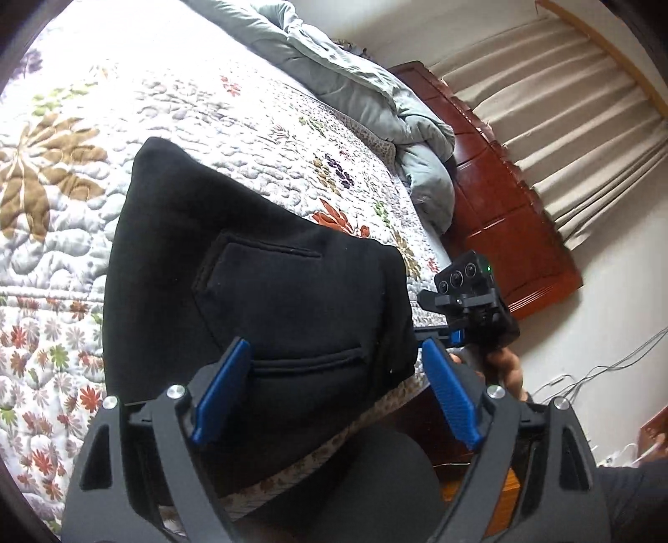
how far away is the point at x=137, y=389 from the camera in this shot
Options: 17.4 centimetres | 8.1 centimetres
8.1 centimetres

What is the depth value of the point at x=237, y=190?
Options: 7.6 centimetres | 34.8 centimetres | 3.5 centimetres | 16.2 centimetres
16.2 centimetres

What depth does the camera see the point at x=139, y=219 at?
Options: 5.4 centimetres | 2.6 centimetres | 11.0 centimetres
11.0 centimetres

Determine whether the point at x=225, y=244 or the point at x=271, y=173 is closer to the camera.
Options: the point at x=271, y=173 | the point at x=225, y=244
the point at x=225, y=244

